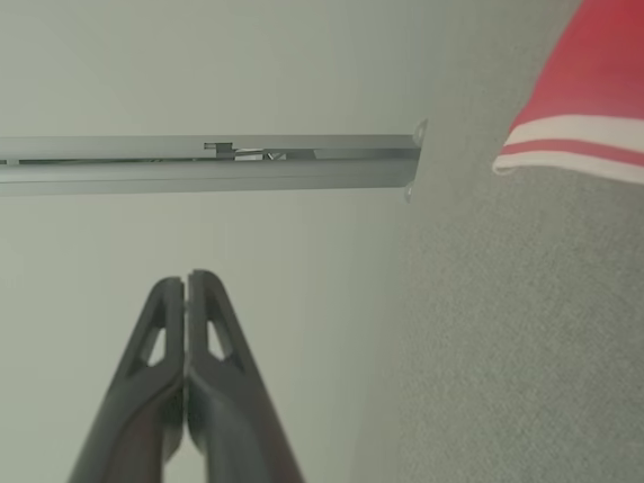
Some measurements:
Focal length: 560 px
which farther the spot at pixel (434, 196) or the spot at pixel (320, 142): The spot at pixel (320, 142).
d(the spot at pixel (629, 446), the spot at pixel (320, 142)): 20.4 inches.
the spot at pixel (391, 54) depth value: 25.6 inches.
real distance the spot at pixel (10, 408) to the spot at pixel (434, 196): 30.5 inches.
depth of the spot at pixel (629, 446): 8.7 inches.
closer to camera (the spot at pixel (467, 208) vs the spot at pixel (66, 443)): The spot at pixel (467, 208).
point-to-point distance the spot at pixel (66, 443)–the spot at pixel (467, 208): 32.3 inches.
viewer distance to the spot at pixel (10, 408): 32.0 inches.
